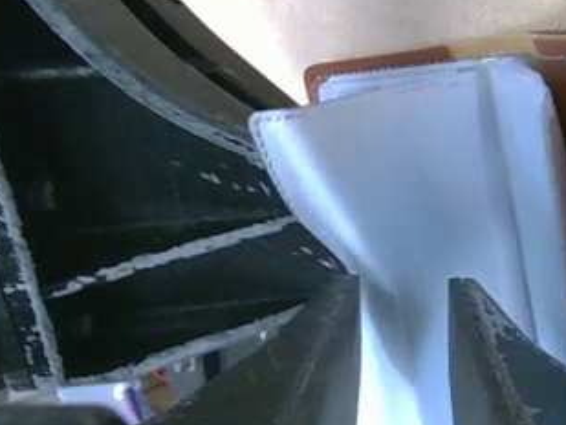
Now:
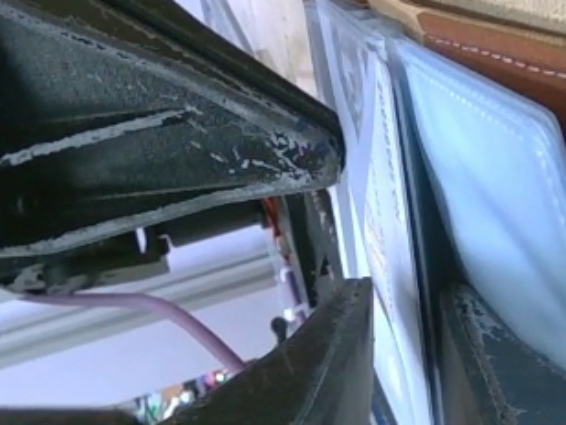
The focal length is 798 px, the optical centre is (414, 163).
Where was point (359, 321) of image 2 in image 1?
on the gripper
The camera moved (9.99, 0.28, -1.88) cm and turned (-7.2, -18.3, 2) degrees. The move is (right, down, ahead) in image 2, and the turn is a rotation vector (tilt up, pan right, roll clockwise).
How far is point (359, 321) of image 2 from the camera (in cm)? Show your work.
Match in image 1: it moves with the camera, so can't triangulate
Depth by eye: about 11.9 cm
